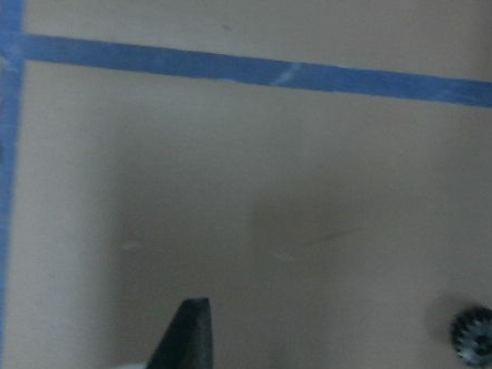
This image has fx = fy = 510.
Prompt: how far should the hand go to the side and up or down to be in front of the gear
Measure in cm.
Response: Approximately 4.8 cm to the right and 2.9 cm down.

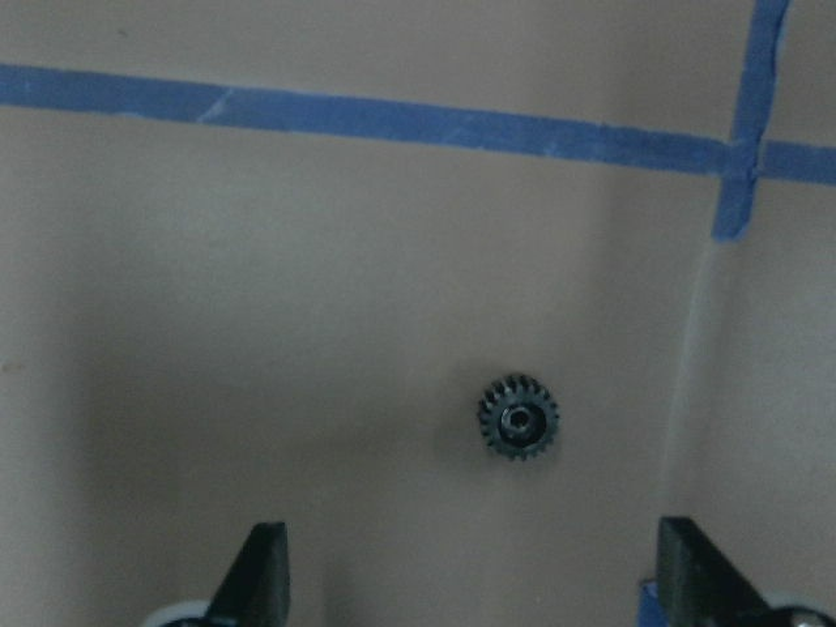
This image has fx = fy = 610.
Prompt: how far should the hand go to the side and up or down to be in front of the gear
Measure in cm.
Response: Approximately 1.4 cm to the right and 3.0 cm up.

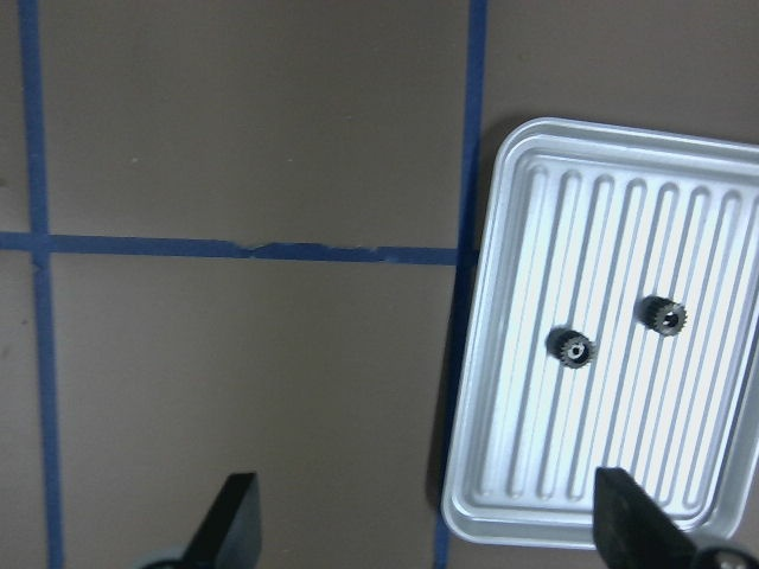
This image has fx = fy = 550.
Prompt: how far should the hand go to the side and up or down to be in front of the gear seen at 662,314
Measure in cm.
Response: Approximately 15.3 cm to the right and 2.1 cm up.

